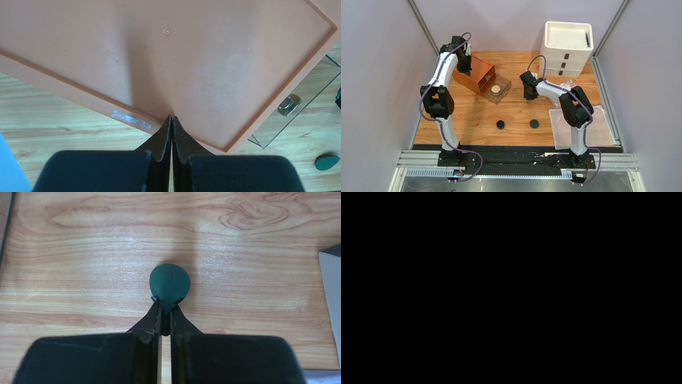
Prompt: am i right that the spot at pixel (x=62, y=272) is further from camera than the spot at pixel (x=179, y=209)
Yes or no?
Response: Yes.

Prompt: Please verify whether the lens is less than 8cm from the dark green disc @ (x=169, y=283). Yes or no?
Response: No.

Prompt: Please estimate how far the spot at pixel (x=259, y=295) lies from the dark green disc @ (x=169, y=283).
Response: 7.6cm.

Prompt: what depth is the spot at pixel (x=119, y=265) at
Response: 14.0cm.

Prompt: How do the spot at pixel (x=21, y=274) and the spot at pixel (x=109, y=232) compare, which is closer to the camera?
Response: The spot at pixel (x=109, y=232).

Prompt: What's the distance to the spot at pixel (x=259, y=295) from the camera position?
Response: 14.2cm.

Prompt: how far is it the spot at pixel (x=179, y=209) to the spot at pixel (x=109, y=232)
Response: 5.5cm.

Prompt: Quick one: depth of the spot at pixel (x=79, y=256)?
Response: 14.0cm.

